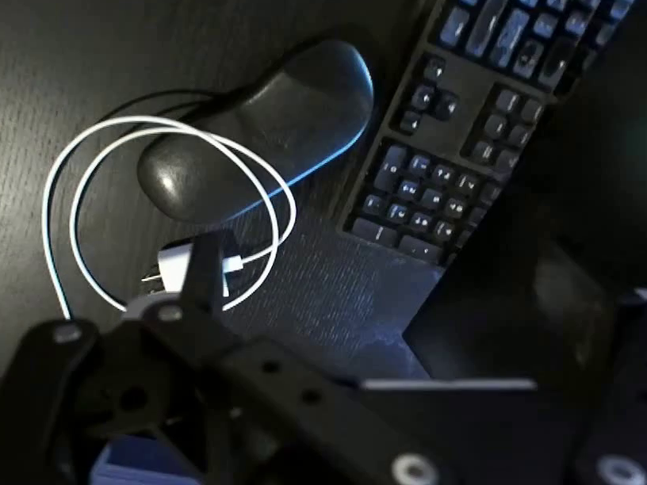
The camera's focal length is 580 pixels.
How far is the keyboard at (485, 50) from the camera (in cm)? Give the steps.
Real size ≈ 10.7 cm
Opposite edges: (430, 13), (559, 101)
Size in the image = sqrt((559 - 430)^2 + (101 - 13)^2) = 156 px
Depth = focal length * real size / size in the image = 580 * 10.7 / 156 = 39.8 cm
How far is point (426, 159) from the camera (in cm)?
40.3
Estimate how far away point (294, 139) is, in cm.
37.8
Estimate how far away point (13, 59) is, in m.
0.377
